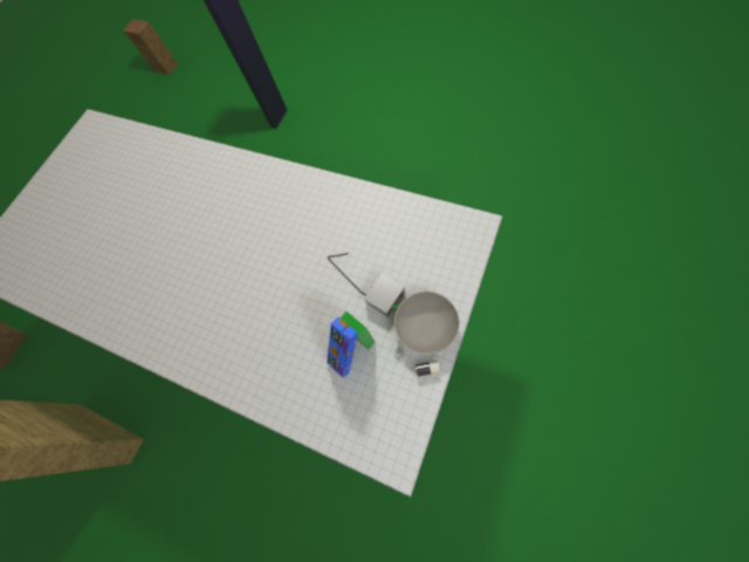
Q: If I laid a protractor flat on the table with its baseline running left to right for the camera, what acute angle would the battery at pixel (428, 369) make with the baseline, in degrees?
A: 10°
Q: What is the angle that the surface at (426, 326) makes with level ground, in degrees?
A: 0°
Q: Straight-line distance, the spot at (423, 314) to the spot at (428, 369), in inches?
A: 6.4 in
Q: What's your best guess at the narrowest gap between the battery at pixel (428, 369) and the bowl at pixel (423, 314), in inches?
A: 1.0 in
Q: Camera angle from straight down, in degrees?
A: 23°
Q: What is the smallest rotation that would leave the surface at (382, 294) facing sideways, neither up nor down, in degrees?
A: 90°
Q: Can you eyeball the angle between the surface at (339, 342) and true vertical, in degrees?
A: 25°
